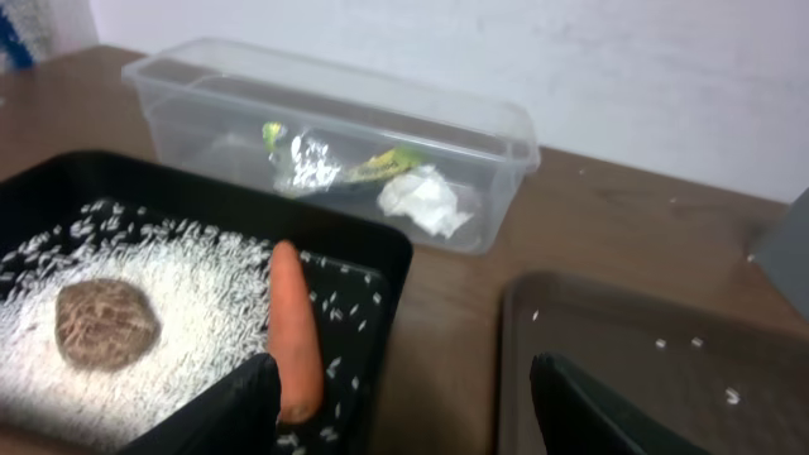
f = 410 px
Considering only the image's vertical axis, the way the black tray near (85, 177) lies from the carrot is up.
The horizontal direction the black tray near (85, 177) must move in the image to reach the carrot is right.
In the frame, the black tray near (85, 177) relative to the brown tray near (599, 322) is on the left.
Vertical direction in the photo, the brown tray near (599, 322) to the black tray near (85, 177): up.
